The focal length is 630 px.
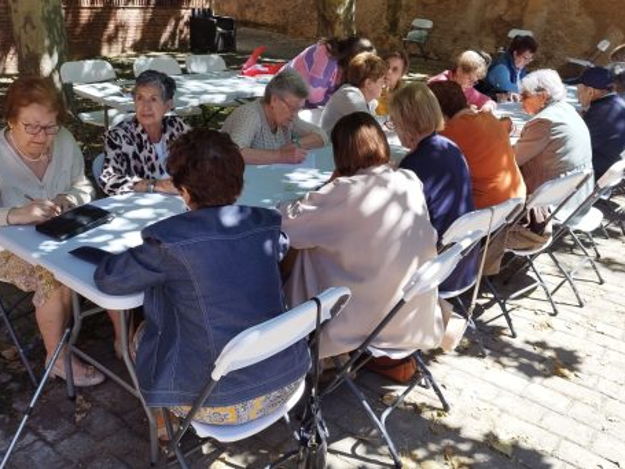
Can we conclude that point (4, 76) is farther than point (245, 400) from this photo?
Yes

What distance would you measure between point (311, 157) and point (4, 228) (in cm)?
198

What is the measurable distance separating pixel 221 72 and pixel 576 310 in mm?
4806

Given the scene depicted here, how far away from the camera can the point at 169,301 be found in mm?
2268

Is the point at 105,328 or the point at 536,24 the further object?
the point at 536,24

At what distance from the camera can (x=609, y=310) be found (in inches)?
176

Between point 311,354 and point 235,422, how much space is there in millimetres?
429

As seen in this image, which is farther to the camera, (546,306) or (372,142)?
(546,306)

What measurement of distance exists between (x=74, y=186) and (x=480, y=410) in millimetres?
2408

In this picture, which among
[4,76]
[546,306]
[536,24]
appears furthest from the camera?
[536,24]

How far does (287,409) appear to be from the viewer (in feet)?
7.81

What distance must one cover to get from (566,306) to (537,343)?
649 millimetres

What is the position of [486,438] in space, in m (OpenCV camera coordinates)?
(0.86, 1.01, 3.13)

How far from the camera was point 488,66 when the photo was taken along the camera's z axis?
6.89m

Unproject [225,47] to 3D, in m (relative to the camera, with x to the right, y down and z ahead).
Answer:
(-2.04, -4.40, 14.95)

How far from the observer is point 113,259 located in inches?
86.5

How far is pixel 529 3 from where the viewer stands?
14.1 m

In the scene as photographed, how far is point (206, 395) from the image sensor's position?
2.05m

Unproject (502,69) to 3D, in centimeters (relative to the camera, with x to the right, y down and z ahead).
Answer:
(201, -175, 671)

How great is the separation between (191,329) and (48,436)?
1215 mm

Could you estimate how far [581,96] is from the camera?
5.20 metres

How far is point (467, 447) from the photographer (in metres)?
3.06

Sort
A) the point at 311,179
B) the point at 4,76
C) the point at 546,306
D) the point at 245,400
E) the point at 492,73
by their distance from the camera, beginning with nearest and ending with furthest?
the point at 245,400, the point at 311,179, the point at 546,306, the point at 492,73, the point at 4,76
